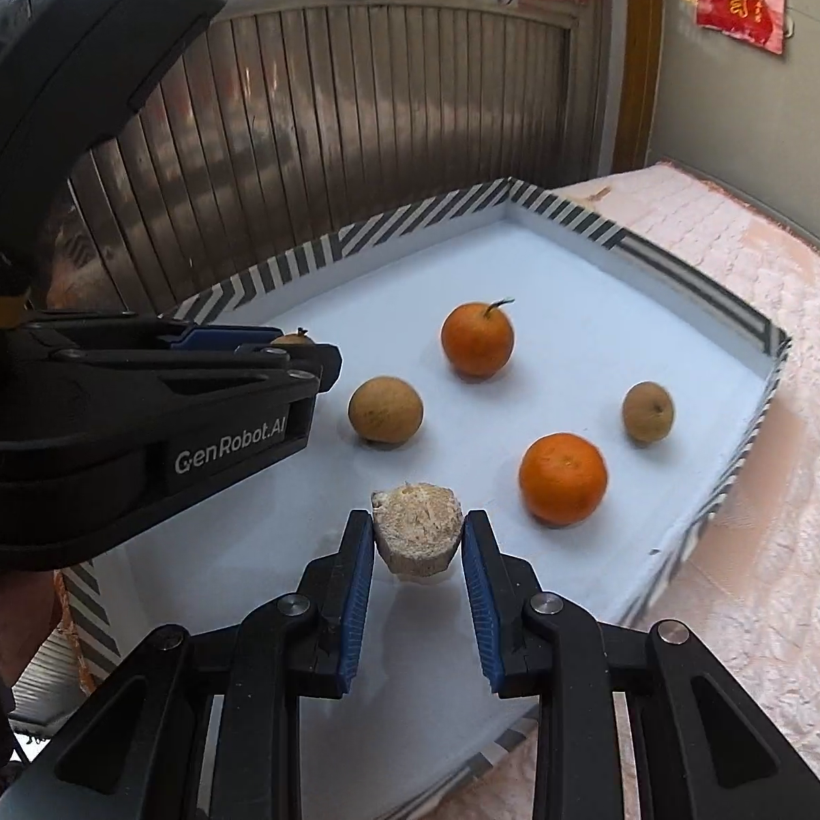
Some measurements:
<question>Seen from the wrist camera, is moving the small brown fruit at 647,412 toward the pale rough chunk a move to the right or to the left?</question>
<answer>Left.</answer>
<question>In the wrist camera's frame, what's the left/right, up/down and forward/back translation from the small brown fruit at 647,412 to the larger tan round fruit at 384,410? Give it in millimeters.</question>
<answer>Left: 104 mm / up: 0 mm / forward: 4 mm.</answer>
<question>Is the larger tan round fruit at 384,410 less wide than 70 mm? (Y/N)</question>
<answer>Y.</answer>
